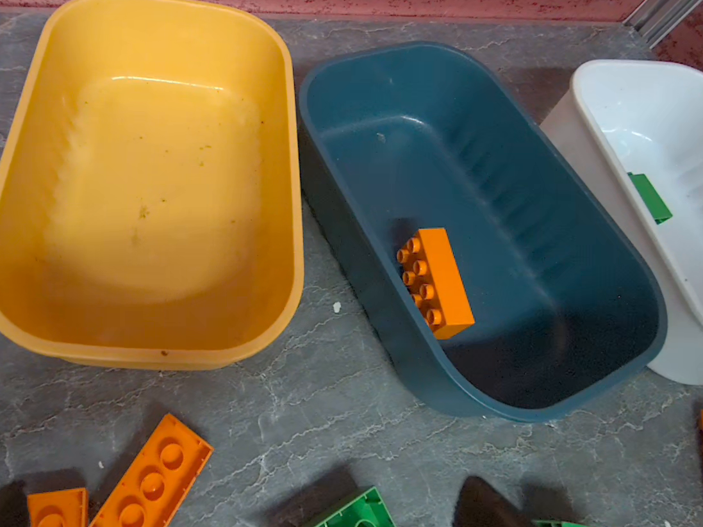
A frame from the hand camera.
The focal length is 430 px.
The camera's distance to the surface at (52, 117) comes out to 10in.
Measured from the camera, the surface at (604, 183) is 14in away.
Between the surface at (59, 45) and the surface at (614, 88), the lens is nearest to the surface at (59, 45).
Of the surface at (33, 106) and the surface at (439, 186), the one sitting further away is the surface at (439, 186).
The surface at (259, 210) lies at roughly 12in from the camera.
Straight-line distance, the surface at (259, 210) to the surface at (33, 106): 6in.
